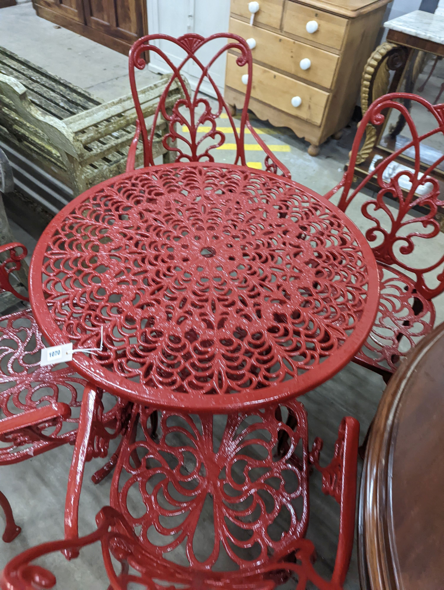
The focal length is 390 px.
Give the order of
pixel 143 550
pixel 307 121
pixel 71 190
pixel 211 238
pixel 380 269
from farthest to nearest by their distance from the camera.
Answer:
pixel 307 121 > pixel 71 190 > pixel 380 269 > pixel 211 238 > pixel 143 550

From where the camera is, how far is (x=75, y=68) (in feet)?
12.1

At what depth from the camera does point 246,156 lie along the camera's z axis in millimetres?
2875

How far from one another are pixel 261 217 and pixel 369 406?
92cm

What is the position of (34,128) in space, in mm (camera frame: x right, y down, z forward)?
(-888, -791, 1861)

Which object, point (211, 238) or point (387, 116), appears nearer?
point (211, 238)

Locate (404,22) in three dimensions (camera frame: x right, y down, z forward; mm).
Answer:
(952, -1420, 2049)

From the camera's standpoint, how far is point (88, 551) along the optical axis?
4.02ft

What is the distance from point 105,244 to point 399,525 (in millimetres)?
976

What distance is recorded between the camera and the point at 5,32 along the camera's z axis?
424cm

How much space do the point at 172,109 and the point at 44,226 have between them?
939mm

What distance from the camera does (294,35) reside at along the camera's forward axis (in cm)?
246

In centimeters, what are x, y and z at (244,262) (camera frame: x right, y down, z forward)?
(6, -9, 114)

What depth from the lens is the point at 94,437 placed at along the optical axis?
104 cm

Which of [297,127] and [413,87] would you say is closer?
[413,87]

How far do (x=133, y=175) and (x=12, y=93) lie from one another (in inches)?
26.1

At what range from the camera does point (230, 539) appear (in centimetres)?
91

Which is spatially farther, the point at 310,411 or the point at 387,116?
the point at 387,116

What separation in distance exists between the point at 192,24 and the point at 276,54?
1074 mm

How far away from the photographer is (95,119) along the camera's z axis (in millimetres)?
1732

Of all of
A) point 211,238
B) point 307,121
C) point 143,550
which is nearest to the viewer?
point 143,550

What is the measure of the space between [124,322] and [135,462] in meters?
0.57

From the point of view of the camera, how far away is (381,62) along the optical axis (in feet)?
7.09
